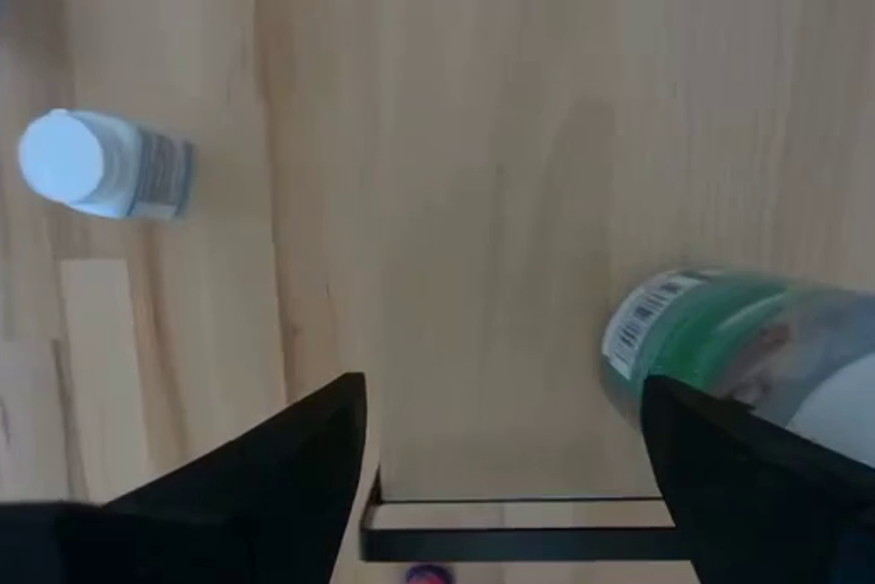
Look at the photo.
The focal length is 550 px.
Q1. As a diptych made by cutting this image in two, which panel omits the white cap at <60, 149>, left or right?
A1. Right

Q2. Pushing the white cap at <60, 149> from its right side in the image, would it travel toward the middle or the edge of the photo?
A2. The edge

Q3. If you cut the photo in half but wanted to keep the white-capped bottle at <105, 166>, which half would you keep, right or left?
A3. Left

